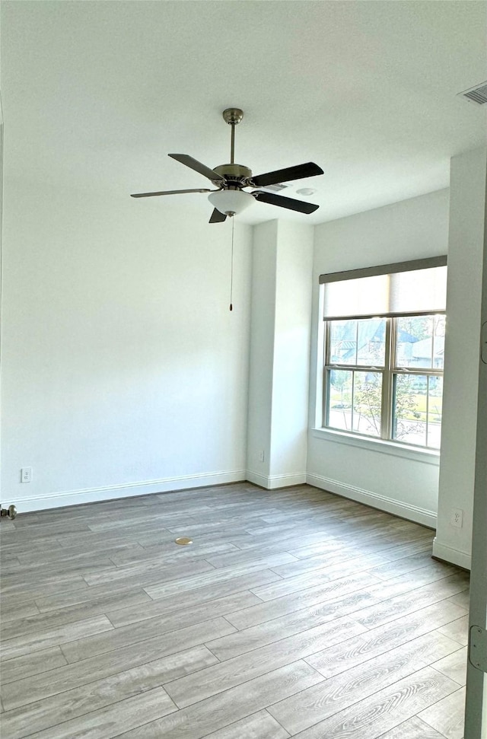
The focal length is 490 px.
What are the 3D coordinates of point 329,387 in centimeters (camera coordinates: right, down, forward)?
(94, 20, 527)

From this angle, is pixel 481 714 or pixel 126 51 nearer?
pixel 481 714

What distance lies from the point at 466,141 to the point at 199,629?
3337 millimetres

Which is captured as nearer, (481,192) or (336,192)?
(481,192)

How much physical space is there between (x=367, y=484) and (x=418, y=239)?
2302mm

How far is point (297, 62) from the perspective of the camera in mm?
2350

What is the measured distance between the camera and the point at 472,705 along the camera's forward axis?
91 cm

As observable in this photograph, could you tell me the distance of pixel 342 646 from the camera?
2396 millimetres

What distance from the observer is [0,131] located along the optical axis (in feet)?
5.57

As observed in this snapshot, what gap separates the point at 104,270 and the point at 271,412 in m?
2.19

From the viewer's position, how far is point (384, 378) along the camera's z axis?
4.56 m

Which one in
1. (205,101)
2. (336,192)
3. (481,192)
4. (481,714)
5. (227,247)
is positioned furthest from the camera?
(227,247)

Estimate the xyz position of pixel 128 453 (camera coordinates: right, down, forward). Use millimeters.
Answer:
(-1115, 815, 4723)

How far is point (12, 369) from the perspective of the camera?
412cm

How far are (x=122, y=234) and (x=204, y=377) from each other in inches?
65.0

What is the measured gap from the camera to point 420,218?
165 inches

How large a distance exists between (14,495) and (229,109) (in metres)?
3.46

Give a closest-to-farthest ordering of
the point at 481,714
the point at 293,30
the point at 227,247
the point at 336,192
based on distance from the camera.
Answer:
the point at 481,714
the point at 293,30
the point at 336,192
the point at 227,247

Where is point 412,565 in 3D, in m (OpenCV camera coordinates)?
(1.17, 1.36, 3.35)

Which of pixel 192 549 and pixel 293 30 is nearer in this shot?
pixel 293 30

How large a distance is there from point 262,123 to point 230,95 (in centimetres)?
38

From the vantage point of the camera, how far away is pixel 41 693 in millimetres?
2020

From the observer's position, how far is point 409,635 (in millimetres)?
2514
